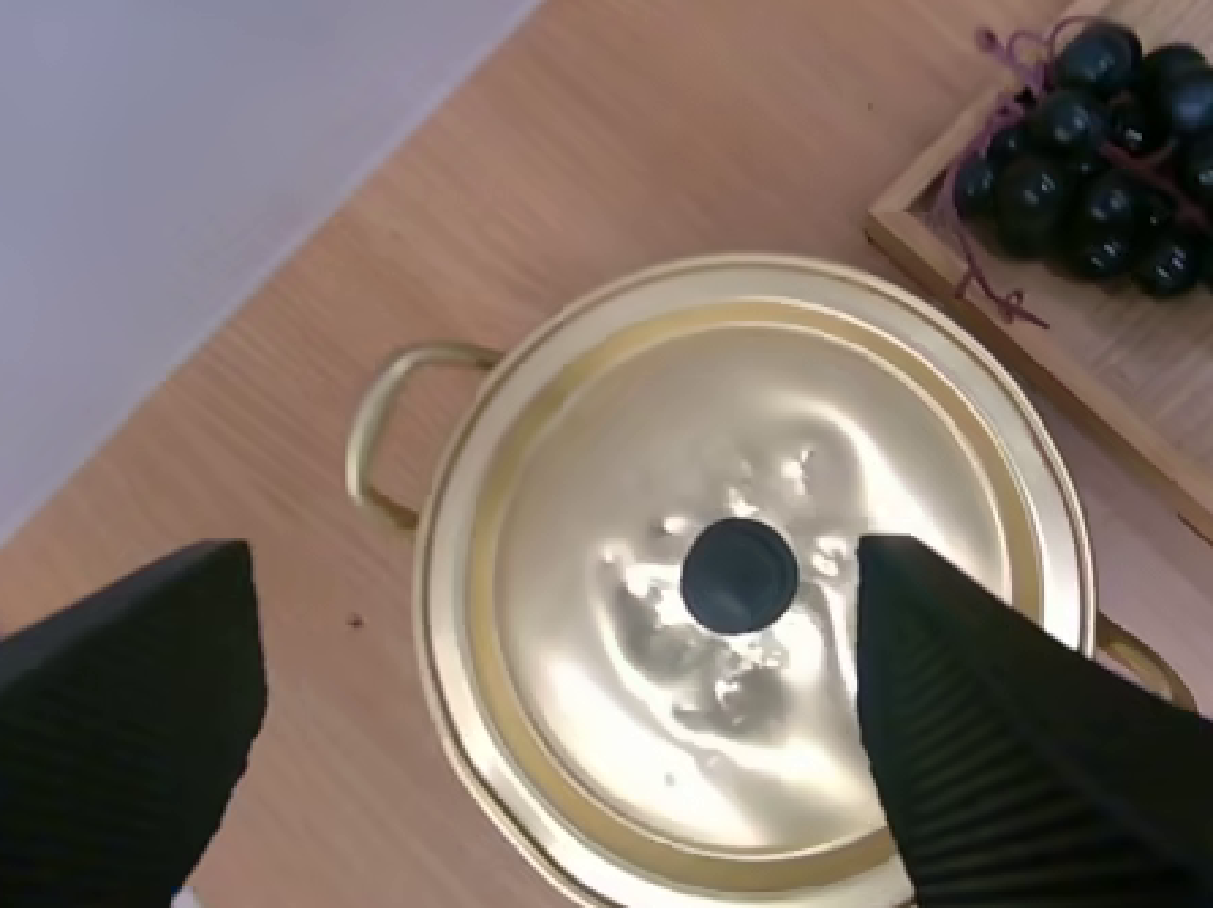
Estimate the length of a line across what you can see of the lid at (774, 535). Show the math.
True span ≈ 17.0 cm
Edges: (547, 874), (927, 308)
Span in pixels = √((927 − 547)² + (874 − 308)²) = 682 px
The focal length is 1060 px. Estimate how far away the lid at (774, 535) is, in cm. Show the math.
Distance = focal length × true span ÷ span in pixels = 1060 × 17.0 ÷ 682 = 26.4 cm
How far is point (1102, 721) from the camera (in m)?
0.072
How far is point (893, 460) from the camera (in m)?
0.267
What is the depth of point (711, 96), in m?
0.371
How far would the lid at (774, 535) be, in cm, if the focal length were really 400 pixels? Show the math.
Distance = focal length × true span ÷ span in pixels = 400 × 17.0 ÷ 682 = 10.0 cm
